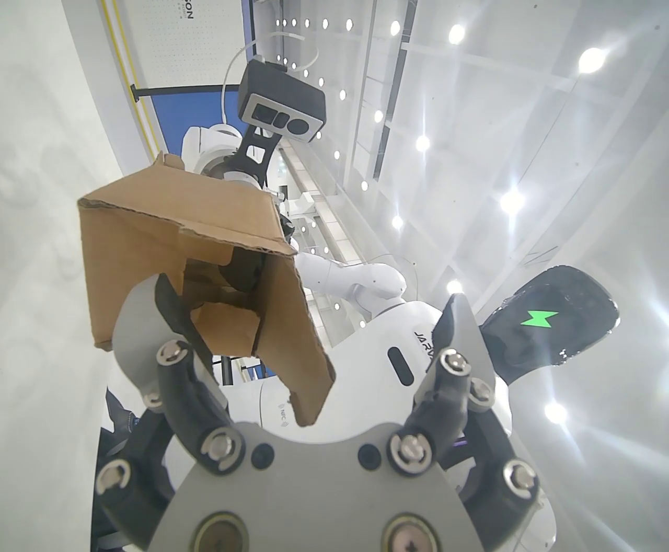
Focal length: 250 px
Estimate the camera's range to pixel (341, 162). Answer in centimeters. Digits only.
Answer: 635.1
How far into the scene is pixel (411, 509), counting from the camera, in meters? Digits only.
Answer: 0.048
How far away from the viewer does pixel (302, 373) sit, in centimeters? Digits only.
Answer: 11.9
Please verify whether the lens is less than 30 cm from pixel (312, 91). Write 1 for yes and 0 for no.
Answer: 1
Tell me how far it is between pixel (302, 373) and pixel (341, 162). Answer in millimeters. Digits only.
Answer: 6966
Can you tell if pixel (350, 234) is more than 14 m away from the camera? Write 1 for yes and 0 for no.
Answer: 0
